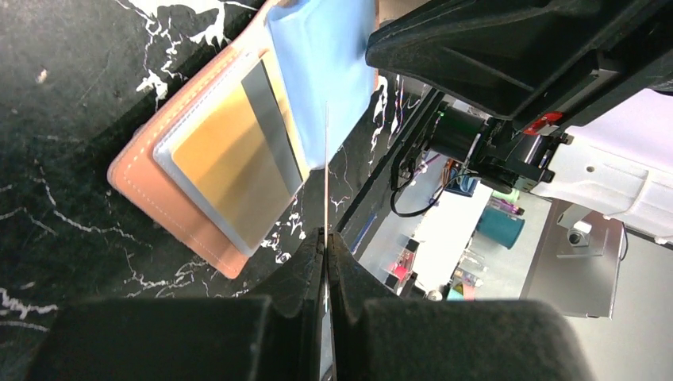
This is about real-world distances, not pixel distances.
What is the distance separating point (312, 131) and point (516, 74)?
0.326ft

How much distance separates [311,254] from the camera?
0.363ft

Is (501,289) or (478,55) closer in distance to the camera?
(478,55)

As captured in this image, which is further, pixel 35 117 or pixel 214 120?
pixel 214 120

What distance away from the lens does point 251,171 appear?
0.147m

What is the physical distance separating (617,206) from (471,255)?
223.3cm

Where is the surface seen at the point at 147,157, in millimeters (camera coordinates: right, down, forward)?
(-55, -11, 102)

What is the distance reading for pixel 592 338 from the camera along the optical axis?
219.5 cm

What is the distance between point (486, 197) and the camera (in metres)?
2.520

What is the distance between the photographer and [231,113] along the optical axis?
0.397 ft

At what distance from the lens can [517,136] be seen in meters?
0.381

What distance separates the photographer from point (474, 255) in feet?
7.962

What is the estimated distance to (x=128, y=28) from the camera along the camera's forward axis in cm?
9.1

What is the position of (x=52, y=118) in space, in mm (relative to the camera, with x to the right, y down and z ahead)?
(-69, -19, 85)

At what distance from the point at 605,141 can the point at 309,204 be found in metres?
0.635

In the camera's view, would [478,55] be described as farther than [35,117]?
Yes

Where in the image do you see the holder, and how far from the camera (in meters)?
[198, 159], 0.117 meters
